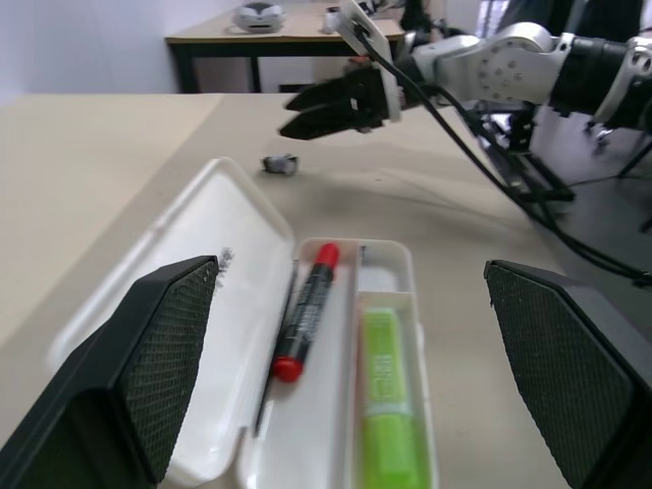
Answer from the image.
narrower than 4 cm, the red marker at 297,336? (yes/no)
yes
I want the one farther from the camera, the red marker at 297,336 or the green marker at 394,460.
the red marker
